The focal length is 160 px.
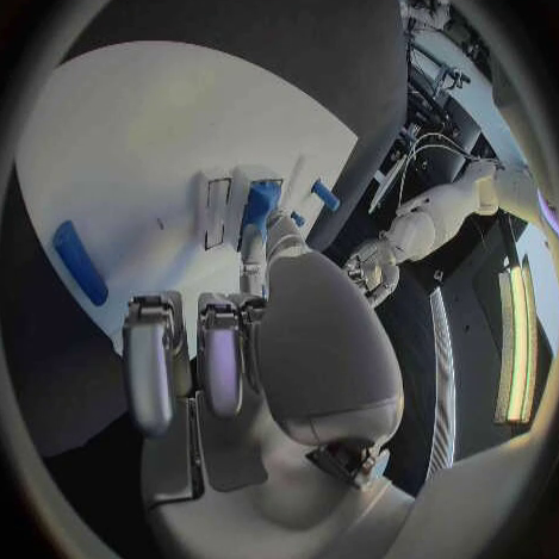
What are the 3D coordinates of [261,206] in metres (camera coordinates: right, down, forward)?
(-0.014, -0.047, 0.123)

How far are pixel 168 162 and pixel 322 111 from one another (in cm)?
15.4

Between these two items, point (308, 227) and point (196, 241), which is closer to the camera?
point (196, 241)

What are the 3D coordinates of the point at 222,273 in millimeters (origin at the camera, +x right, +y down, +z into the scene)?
(-73, -6, 197)

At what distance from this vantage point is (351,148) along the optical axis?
0.24 m

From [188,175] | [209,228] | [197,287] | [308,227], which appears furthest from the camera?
[308,227]

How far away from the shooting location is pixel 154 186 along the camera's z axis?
0.248ft

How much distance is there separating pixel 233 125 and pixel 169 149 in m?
0.04

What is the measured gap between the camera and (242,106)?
0.08m

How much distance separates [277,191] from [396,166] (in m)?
1.69

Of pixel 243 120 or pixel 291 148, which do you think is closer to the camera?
pixel 243 120

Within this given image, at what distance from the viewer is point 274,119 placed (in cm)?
10.6

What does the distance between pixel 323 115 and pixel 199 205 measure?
0.494 ft

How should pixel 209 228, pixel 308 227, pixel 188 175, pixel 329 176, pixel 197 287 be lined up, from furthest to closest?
pixel 308 227 → pixel 329 176 → pixel 197 287 → pixel 209 228 → pixel 188 175

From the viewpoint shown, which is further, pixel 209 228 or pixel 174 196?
pixel 209 228

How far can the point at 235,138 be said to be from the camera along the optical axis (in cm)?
9.7

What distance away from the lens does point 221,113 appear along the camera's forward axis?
0.08m

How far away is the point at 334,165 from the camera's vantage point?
0.753ft

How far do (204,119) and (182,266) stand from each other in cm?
10.5

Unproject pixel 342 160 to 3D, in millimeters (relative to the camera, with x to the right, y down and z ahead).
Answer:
(113, -169, 242)

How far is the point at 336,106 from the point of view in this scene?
5.57 inches

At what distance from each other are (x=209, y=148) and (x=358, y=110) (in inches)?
9.01

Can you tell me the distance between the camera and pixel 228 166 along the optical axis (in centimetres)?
10.8
